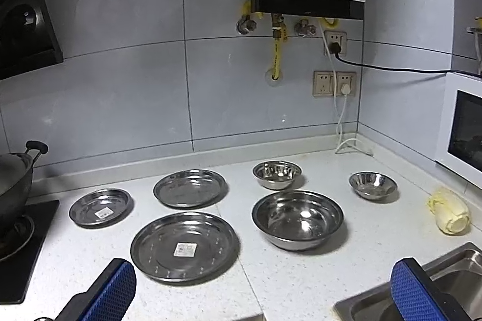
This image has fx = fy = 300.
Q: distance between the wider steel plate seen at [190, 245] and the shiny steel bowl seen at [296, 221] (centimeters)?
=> Just about 22.1 cm.
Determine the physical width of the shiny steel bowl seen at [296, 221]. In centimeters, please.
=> roughly 17.0 cm
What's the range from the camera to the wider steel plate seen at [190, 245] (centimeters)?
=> 56.0 cm.
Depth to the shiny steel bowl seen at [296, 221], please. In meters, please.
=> It's roughly 0.614 m from the lens.
